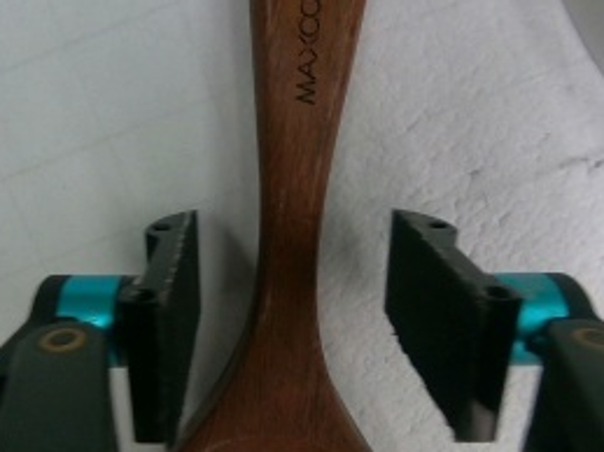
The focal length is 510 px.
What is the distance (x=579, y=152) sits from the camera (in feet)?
0.375

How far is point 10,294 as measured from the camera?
103 mm

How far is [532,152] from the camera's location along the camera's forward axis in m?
0.113

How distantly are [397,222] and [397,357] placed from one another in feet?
0.132

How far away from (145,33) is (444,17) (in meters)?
0.059

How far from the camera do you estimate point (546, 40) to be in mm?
109

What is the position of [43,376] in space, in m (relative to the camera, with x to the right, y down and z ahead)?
(-0.028, 0.017, 0.052)

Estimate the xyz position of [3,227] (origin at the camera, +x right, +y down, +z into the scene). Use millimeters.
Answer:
(-63, 0, 100)

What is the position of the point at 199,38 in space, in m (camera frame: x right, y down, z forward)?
(-0.020, -0.037, 0.099)

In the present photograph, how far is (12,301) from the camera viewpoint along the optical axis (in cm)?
10.3

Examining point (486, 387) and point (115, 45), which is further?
point (115, 45)

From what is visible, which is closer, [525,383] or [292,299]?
[292,299]

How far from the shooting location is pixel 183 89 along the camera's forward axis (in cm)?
10.1

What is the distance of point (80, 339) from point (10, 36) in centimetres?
7.0

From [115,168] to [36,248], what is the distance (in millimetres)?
24

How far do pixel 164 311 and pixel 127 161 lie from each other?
0.050 meters

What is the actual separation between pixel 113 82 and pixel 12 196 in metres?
0.032

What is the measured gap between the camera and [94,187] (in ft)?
0.333

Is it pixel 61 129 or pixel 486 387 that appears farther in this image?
pixel 61 129

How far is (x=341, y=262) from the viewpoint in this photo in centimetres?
11.2

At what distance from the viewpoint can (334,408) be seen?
90mm
